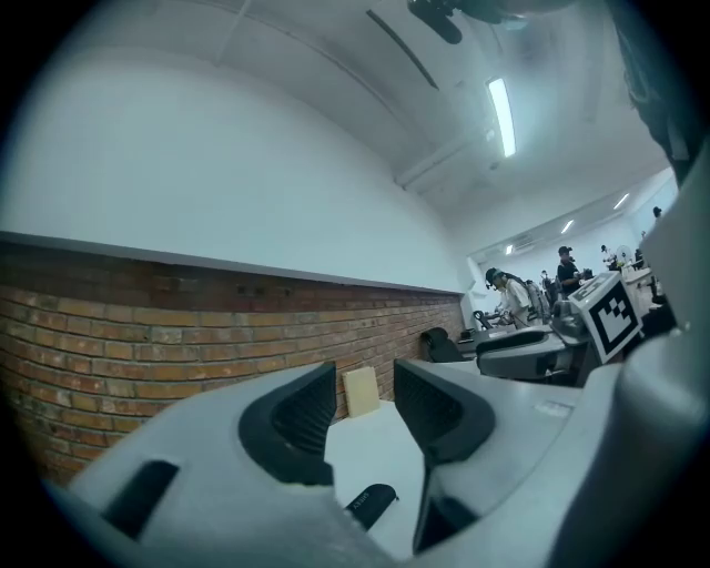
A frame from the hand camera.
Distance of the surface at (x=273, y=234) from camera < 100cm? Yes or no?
yes

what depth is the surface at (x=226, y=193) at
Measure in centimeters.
48.0cm

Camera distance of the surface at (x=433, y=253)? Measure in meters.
1.956m

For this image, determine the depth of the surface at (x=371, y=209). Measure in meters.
1.187m

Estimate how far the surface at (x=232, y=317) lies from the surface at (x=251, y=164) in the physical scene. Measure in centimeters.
65.4cm

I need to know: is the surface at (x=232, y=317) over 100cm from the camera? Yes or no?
no

